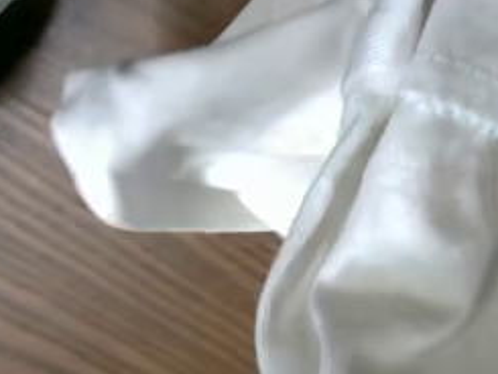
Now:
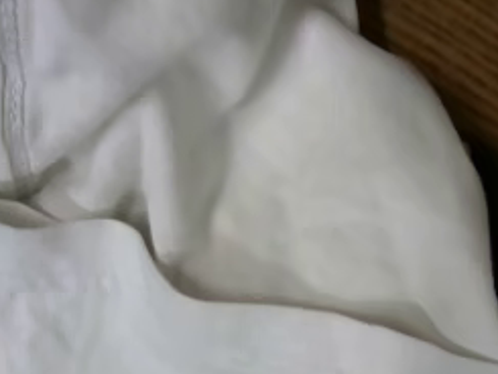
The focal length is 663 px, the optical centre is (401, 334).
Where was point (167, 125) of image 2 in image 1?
out of view
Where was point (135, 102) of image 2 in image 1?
out of view
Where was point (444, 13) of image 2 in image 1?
out of view
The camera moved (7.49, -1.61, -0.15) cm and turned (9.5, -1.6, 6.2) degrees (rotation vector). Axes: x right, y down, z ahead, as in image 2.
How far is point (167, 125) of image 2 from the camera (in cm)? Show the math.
Same point in image 1: out of view, so can't triangulate
Estimated depth ≈ 15.0 cm
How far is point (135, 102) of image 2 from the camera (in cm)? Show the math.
Same point in image 1: out of view, so can't triangulate
Estimated depth ≈ 14.7 cm
